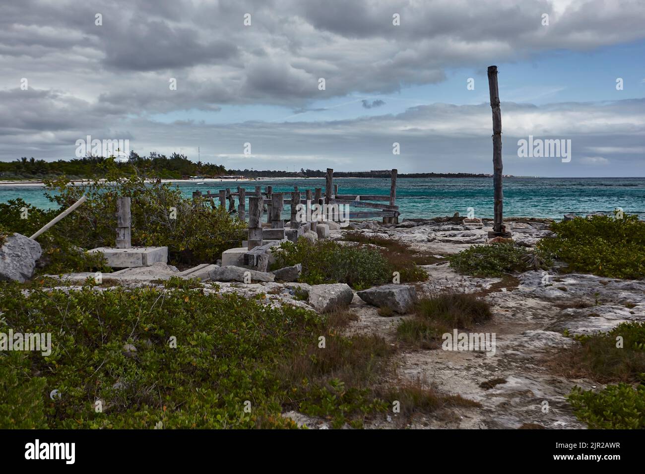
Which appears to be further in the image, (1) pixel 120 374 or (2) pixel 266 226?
(2) pixel 266 226

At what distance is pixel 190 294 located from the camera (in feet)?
24.5

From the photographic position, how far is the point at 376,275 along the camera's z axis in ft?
35.4

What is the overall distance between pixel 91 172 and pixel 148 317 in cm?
935

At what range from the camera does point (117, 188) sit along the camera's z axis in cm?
1355

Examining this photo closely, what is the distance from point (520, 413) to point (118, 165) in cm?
1348

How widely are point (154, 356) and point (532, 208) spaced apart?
52.5m

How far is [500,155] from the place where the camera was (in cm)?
1667

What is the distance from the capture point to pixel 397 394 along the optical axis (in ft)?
15.3

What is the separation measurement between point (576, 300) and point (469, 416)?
5.86 meters

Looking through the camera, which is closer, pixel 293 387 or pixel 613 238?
pixel 293 387

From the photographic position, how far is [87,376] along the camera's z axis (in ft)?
16.5

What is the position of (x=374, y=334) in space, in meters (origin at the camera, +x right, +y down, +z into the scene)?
(0.80, 1.49, 6.70)

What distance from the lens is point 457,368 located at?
5762 mm

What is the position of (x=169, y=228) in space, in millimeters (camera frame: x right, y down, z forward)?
(-4624, -271, 13234)

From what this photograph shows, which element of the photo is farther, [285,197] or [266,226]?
[285,197]

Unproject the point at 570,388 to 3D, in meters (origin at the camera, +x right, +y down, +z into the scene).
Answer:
(2.91, 1.77, 5.12)

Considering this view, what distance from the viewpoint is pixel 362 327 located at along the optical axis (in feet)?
24.5

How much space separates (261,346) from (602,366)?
441 cm

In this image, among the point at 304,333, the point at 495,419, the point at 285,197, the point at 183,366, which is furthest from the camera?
the point at 285,197

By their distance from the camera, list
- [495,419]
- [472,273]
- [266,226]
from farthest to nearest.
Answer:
1. [266,226]
2. [472,273]
3. [495,419]

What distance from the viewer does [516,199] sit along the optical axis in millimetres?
66062

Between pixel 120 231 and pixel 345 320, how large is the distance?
23.5ft
